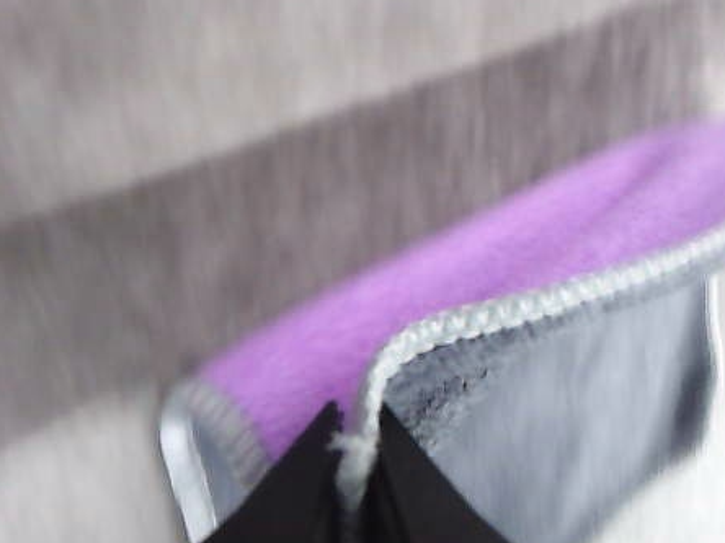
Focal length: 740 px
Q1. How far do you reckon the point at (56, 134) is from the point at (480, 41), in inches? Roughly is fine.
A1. 4 in

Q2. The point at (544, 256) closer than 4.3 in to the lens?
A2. no

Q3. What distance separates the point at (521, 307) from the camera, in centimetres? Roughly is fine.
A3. 18 cm

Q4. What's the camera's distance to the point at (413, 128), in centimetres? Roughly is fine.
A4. 17 cm

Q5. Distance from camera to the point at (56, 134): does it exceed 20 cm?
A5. no

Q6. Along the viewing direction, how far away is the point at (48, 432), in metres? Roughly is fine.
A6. 0.12 m

